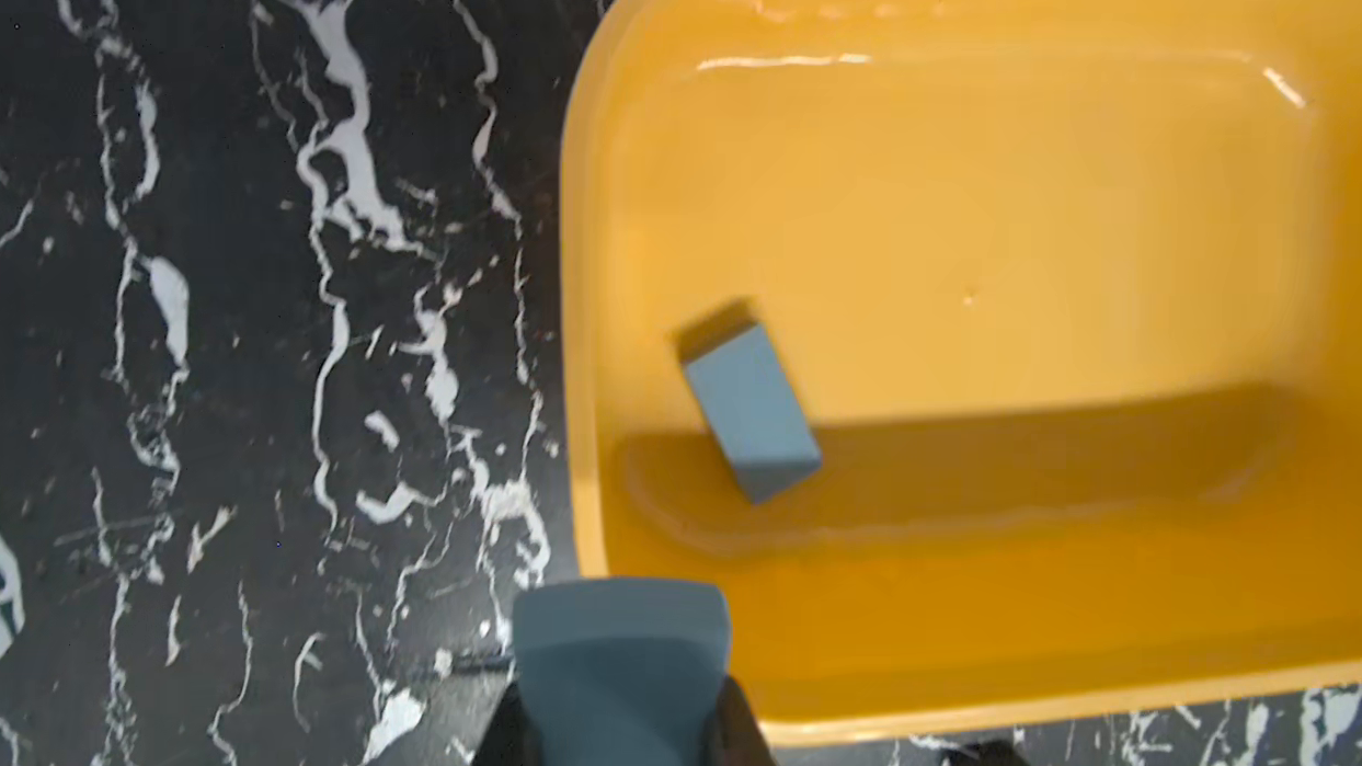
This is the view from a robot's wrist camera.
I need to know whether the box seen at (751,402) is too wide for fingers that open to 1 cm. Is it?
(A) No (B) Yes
B
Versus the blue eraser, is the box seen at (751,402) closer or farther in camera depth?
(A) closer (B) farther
B
